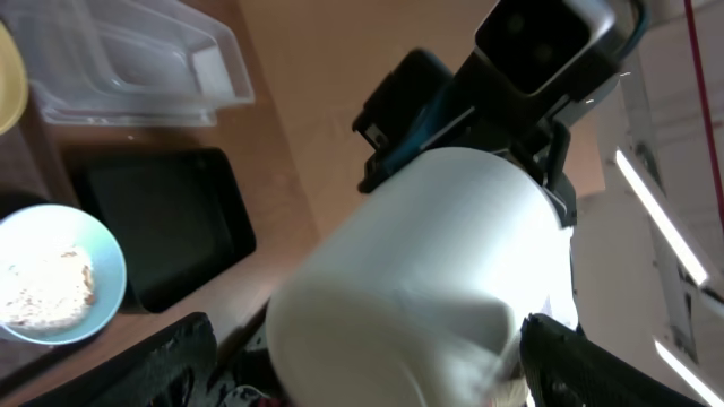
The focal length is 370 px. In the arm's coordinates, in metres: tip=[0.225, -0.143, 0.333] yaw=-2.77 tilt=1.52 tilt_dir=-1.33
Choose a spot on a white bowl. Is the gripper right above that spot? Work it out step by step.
White bowl: pixel (43, 227)
Spot straight below the gripper: left of the image
Gap right in the image ≈ 0.010 m
Gap up in the image ≈ 0.205 m
Image right, in the arm's axes = (cos(yaw), sin(yaw)) = (cos(-2.77), sin(-2.77)) = (-0.932, -0.363)
Image up, in the arm's axes = (-sin(yaw), cos(yaw)) = (0.363, -0.932)
Move = gap right * image right + gap up * image up = 0.010 * (-0.932, -0.363) + 0.205 * (0.363, -0.932) = (0.065, -0.195) m
Target = tip + move = (0.225, -0.143) + (0.065, -0.195) = (0.290, -0.338) m
Length of the move = sqrt(0.065^2 + (-0.195)^2) = 0.206 m
Lined up (within 0.02 m)? 0.206 >= 0.02, so no
